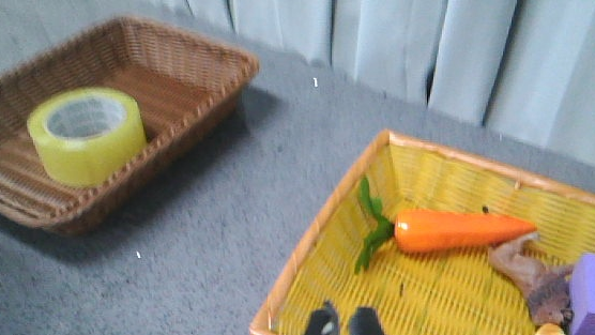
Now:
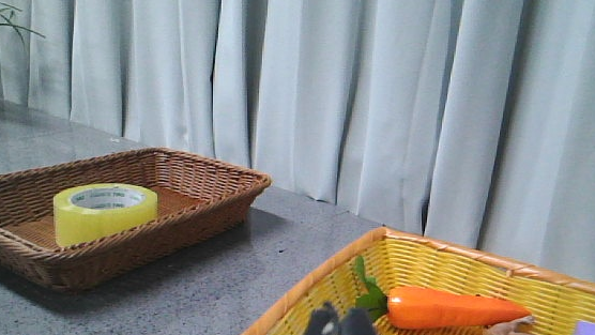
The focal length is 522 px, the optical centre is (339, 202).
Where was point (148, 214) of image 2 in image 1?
[135, 139]
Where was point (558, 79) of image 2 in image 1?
out of view
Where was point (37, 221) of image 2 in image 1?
[17, 137]
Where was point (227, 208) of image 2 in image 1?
[217, 112]
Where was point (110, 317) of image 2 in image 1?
[123, 263]
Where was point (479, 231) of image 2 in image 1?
[488, 102]
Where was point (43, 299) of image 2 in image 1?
[51, 246]
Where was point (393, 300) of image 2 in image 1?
[400, 225]
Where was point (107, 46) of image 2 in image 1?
out of view
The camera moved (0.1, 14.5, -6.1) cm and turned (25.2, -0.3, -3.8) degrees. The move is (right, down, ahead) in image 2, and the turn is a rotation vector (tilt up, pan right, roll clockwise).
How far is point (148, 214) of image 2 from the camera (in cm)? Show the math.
Match in image 1: (135, 139)
Lens distortion: small
Corrected for the turn = (135, 139) rotated by (-25.2, 0.3, 3.8) degrees = (127, 360)
Shift in y = 360 - 214 = 146 px
Pixels from centre = 360 - 202 = 158 px
Depth = (focal length * move down - pixels from centre * move ahead) / shift = (522 * 14.5 - 158 * (-6.1)) / 146 = (7569 - (-963.8)) / 146 = 8532.8 / 146 = 58.4 cm
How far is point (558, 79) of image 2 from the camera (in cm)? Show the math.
Match in image 1: out of view, so can't triangulate
Depth: about 63.1 cm
